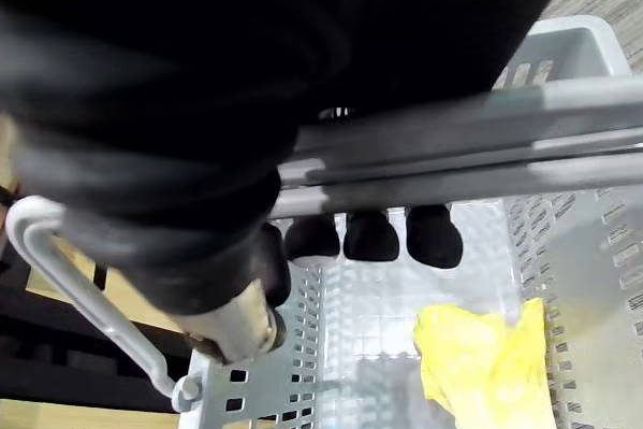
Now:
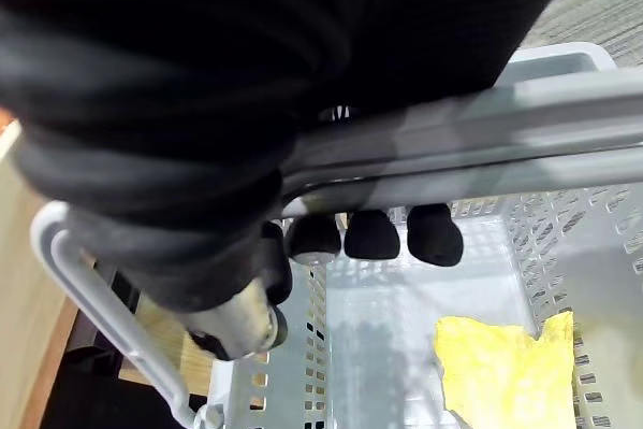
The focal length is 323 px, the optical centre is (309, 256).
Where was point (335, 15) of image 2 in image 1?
on the gripper
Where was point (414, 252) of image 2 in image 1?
on the gripper
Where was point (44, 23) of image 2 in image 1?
on the gripper
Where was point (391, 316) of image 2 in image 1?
hidden
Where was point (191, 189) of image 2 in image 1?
on the gripper
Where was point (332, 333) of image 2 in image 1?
hidden
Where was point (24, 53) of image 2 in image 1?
on the gripper
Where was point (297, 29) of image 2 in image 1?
on the gripper
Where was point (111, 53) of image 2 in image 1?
on the gripper
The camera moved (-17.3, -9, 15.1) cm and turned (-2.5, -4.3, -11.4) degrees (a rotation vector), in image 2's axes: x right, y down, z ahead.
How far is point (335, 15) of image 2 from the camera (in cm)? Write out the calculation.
Match in image 1: it moves with the camera, so can't triangulate
Estimated depth ≈ 4.5 cm
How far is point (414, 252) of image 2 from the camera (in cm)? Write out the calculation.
Match in image 1: it moves with the camera, so can't triangulate
Estimated depth ≈ 11.4 cm
